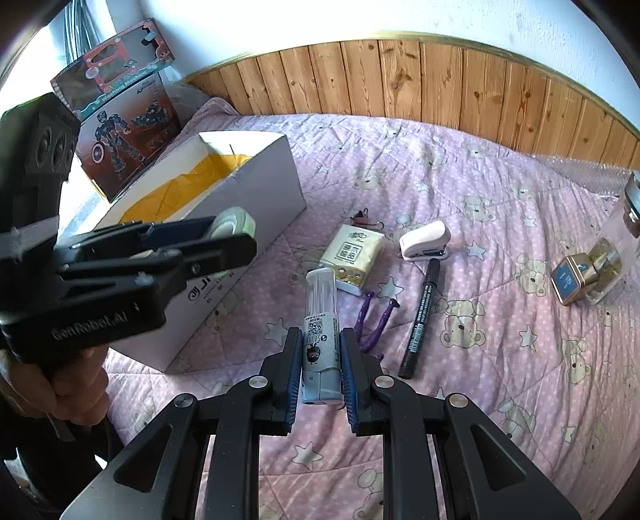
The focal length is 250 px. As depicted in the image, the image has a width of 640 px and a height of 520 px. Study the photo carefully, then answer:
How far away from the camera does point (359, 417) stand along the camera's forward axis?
65 millimetres

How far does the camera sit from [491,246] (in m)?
0.257

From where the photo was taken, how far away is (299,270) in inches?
11.39

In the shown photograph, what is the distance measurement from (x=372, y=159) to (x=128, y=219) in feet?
1.437

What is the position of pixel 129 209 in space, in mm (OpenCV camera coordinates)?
(-317, -103, 310)

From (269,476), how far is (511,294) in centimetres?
31.5

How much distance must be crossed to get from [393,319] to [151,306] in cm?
21.6

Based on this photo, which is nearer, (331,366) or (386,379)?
(386,379)

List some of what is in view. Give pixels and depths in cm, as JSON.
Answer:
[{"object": "slim tube", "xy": [320, 320], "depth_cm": 12.2}, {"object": "bed", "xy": [500, 360], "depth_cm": 18.3}]

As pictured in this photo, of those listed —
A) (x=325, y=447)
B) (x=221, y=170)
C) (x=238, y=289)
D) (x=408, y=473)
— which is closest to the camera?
(x=408, y=473)

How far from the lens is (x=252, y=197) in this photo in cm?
26.2

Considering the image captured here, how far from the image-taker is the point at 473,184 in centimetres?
32.5

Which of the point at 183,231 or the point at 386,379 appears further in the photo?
the point at 183,231

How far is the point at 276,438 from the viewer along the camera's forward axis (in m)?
0.187

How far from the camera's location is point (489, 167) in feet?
1.124

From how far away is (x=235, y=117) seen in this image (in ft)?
2.290

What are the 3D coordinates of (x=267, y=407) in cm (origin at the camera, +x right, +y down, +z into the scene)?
(-1.7, 4.3, 6.9)

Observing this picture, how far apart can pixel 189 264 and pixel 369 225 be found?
0.249 metres
